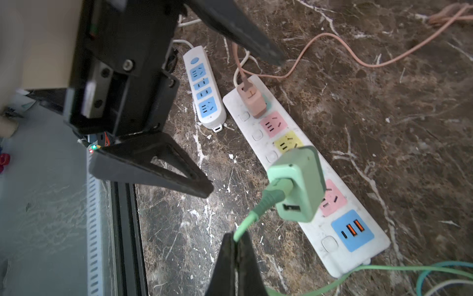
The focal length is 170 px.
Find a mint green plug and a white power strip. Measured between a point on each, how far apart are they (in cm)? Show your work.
Mint green plug: pixel (298, 168), depth ≈ 10.4 cm
White power strip: pixel (206, 94), depth ≈ 33.0 cm
Gap in the image plane ≈ 14.8 cm
Depth gap = 33.0 - 10.4 = 22.6 cm
Distance = √(gap in the image plane² + depth gap²) = √(14.8² + 22.6²) = 27.0 cm
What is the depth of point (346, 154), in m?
0.254
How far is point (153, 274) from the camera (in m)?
0.288
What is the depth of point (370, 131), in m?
0.253
